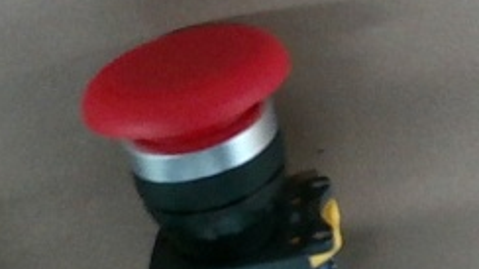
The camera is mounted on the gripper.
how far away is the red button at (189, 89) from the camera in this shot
0.135 m

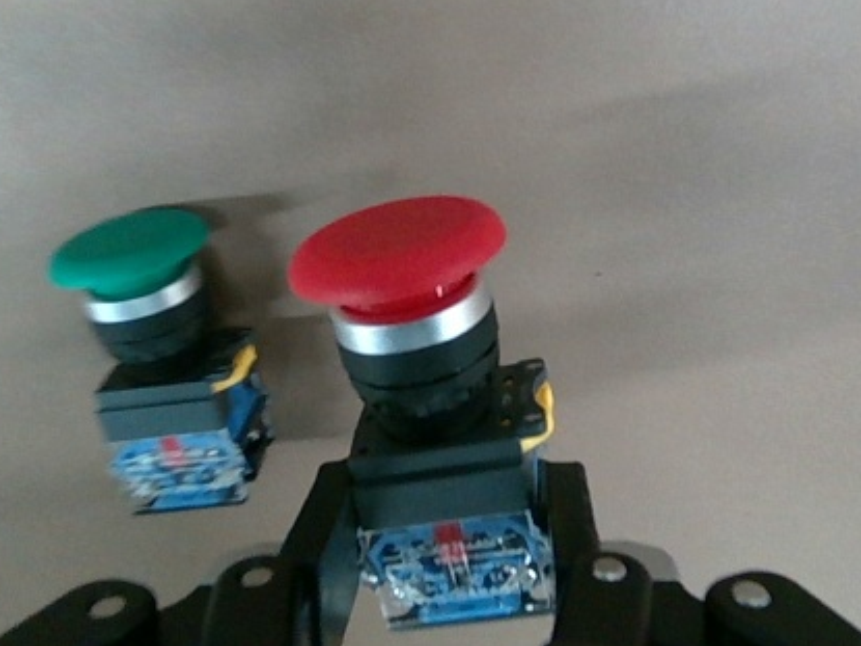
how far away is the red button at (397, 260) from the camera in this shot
0.138 m

